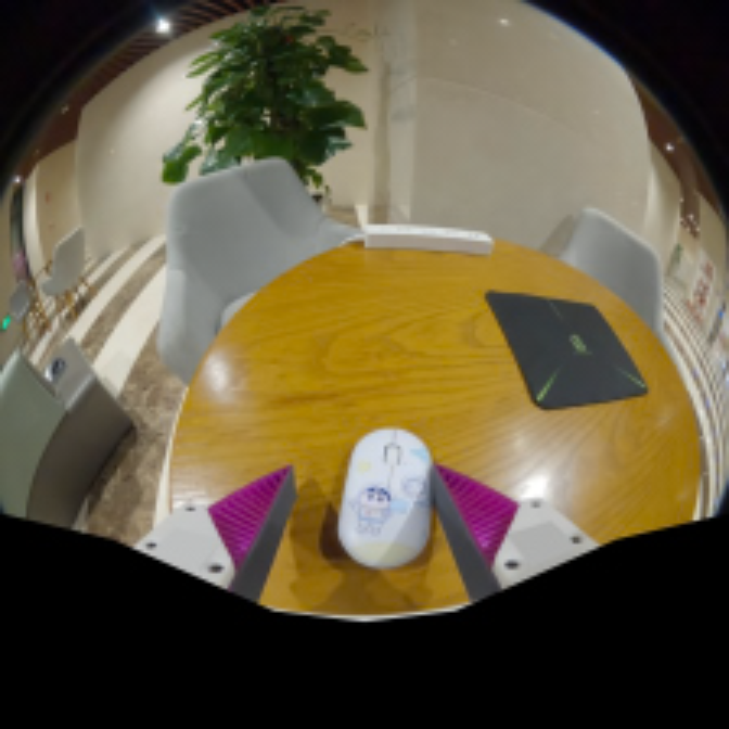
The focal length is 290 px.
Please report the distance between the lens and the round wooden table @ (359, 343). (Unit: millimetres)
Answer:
299 mm
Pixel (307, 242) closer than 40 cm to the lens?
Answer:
no
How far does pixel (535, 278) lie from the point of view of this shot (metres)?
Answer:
0.421 m
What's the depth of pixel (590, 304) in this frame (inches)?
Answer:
14.9 in
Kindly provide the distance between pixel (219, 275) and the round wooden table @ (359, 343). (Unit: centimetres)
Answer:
76.5 cm
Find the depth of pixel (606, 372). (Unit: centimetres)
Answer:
27.0 cm
